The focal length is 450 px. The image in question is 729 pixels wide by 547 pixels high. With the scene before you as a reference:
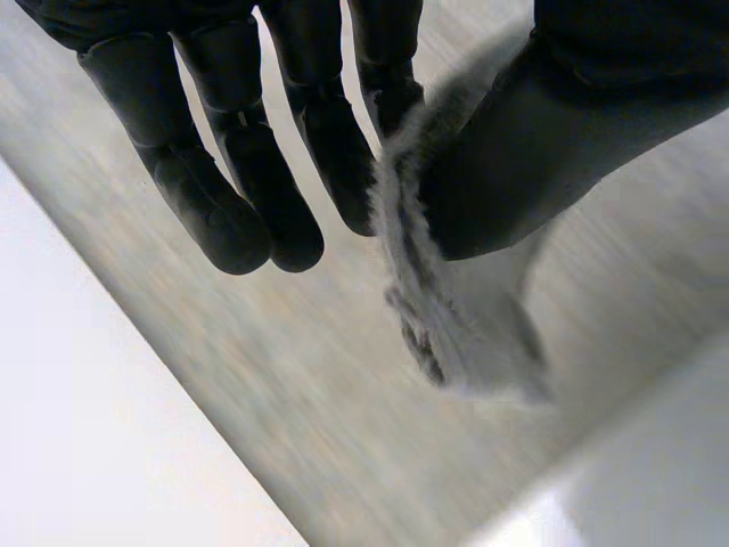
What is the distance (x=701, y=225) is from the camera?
0.570m

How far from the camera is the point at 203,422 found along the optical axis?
58.9 centimetres

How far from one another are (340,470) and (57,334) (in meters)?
0.398

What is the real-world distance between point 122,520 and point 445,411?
0.388 metres

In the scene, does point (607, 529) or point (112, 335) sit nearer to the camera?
point (607, 529)

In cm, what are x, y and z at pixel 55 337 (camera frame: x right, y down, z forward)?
(-38.2, 7.5, 54.6)

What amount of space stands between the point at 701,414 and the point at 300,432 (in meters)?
0.470

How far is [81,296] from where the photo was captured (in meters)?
0.595

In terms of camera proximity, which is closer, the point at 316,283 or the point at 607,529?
the point at 607,529

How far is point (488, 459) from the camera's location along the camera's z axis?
1.908ft

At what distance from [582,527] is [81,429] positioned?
552mm

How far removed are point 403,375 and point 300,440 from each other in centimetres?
16.6

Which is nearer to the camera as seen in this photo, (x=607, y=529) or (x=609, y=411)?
(x=607, y=529)

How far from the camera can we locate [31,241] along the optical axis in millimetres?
611

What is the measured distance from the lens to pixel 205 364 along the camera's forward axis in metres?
0.616

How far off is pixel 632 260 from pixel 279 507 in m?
0.569

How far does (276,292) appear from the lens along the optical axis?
2.001ft

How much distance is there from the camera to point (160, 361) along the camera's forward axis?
1.991 feet

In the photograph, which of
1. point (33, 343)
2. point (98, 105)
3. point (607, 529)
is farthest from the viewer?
point (98, 105)

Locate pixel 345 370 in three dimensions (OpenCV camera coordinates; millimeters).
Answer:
(-27, 126, 599)

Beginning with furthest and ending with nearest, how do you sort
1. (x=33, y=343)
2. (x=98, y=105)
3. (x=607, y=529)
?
1. (x=98, y=105)
2. (x=33, y=343)
3. (x=607, y=529)

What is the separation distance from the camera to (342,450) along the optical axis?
0.597 meters

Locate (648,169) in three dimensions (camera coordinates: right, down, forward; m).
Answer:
(0.368, -0.141, 0.577)
